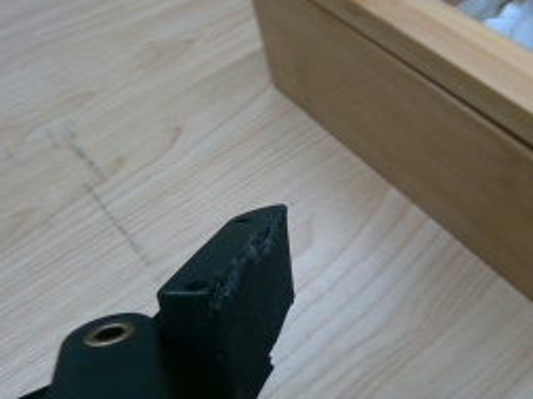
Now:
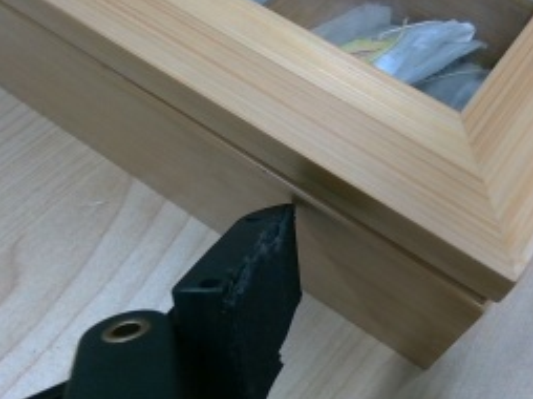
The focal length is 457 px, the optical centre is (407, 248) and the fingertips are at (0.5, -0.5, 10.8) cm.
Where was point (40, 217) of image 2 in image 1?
[327, 201]
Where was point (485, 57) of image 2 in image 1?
out of view
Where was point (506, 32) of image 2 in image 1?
out of view
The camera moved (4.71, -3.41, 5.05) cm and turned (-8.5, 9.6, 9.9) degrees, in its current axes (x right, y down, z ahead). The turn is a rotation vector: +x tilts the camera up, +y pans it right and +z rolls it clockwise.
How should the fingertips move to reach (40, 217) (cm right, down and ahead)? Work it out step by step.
Match in image 1: (327, 201)
Lens distortion: small
Without the rotation = (327, 201) rotated by (8.5, -9.6, -9.9) degrees = (228, 150)
Shift in x = 228 − 40 = 188 px
Pixels from centre = 228 − 407 = -179 px
Depth = (focal length × move right − pixels from centre × move ahead) ÷ shift = (457 × 4.71 − (-179) × 5.05) ÷ 188 = (2152.47 − (-903.95)) ÷ 188 = 3056.42 ÷ 188 = 16.3 cm
Right of the camera ≈ -13.3 cm
Down from the camera ≈ -1.1 cm
From the fingertips = (right, down, depth) − fingertips = (-13.3, -1.1, 16.3) − (0.5, -0.5, 10.8) = (-13.8, -0.6, 5.5) cm
Between the fingers? no
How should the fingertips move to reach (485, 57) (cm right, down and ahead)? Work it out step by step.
Match in image 1: out of view, so can't triangulate
Depth by eye ≈ 12.7 cm
Right of the camera = (x − centre x) × depth ÷ focal length = (485 − 407) × 12.7 ÷ 457 = 2.2 cm
Down from the camera = (y − centre y) × depth ÷ focal length = (57 − 248) × 12.7 ÷ 457 = -5.3 cm
From the fingertips = (right, down, depth) − fingertips = (2.2, -5.3, 12.7) − (0.5, -0.5, 10.8) = (1.7, -4.8, 1.9) cm
Between the fingers? no
